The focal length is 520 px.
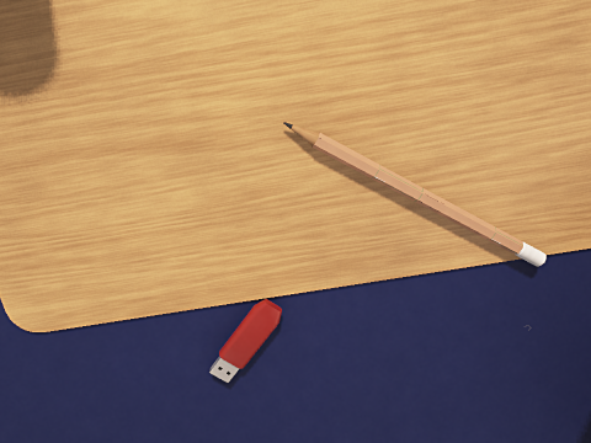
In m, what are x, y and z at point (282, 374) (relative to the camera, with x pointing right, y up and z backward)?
(-0.007, -0.085, -0.286)

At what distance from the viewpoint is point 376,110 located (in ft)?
0.78

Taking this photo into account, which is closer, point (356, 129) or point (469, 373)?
point (356, 129)

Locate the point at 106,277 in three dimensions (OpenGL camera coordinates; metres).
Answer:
(-0.096, -0.029, -0.259)

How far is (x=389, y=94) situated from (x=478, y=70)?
0.04 metres

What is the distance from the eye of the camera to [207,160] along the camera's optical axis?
0.24 m

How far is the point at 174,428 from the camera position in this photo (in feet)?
0.97

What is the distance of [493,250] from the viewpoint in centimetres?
26.5

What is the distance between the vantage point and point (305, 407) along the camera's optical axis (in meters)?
0.29

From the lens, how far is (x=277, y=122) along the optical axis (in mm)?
237

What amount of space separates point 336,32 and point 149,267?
0.471ft

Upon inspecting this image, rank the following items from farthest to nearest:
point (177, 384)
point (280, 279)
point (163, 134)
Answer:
point (177, 384), point (280, 279), point (163, 134)

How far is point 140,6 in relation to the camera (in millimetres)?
217

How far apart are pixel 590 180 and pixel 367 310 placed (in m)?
0.12

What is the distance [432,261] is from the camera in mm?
265

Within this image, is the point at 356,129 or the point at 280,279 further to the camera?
the point at 280,279

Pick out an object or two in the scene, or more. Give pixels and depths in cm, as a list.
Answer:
- pencil (420,195): 24.5 cm
- plug (246,340): 26.7 cm

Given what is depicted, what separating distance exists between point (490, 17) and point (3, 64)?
0.21m
